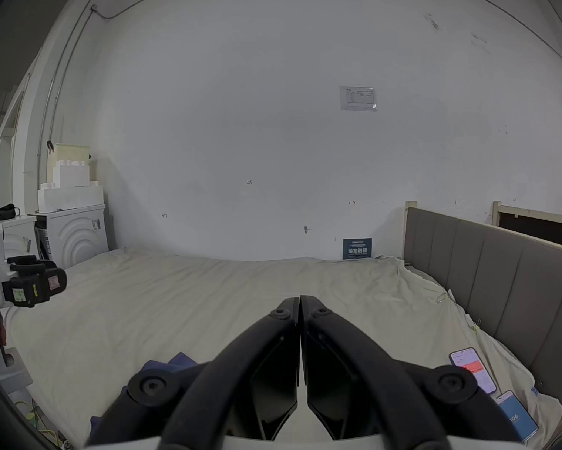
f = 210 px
depth reading for pixel 427,94: 96 centimetres.
depth of pixel 469,85: 86 centimetres.
pixel 184,350 z distance from camera: 49 centimetres.
pixel 409,259 depth value: 96 centimetres.
